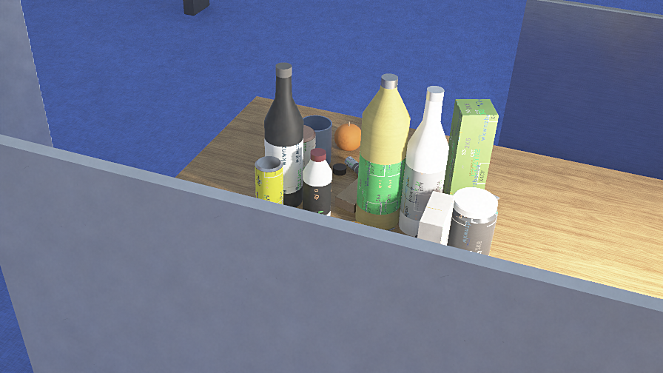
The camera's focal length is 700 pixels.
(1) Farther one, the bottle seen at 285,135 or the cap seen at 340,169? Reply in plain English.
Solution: Of the pair the bottle seen at 285,135 and the cap seen at 340,169, the one farther out is the cap.
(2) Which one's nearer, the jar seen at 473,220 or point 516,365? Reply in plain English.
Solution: Weighing the jar seen at 473,220 against point 516,365 for camera distance, the nearer is point 516,365.
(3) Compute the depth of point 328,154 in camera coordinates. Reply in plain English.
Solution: The estimated depth of point 328,154 from the camera is 1.5 m.
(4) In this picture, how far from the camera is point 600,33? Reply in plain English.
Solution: The depth of point 600,33 is 2.5 m.
